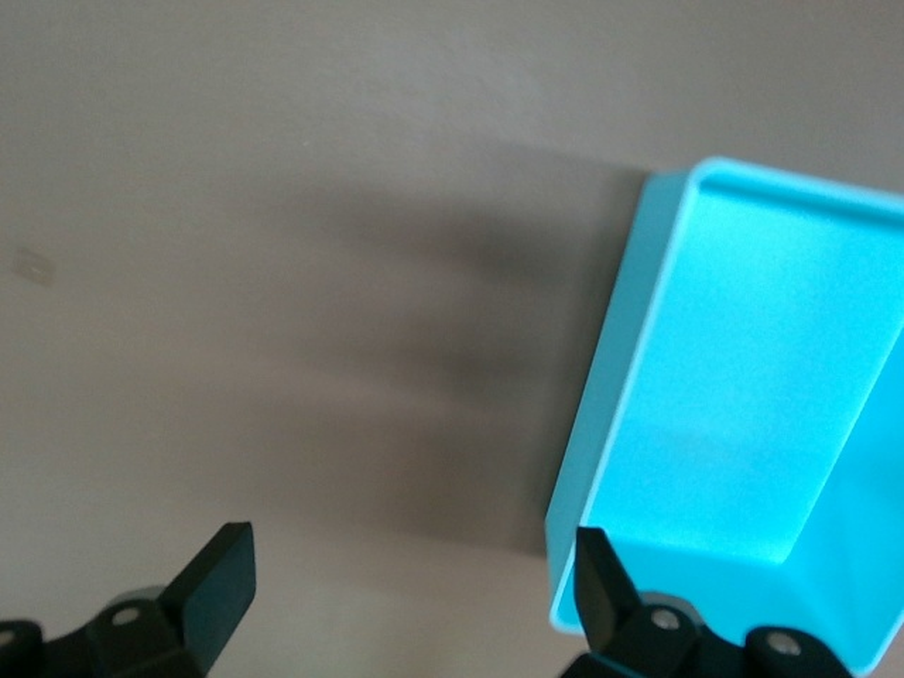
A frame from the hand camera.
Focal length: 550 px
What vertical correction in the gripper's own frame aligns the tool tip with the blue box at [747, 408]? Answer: down 0.024 m
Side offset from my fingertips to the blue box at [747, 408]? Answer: right 0.243 m
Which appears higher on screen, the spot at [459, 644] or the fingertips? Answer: the fingertips
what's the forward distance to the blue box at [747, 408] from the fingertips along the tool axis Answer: 0.260 m
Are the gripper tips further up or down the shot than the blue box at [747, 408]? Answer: down
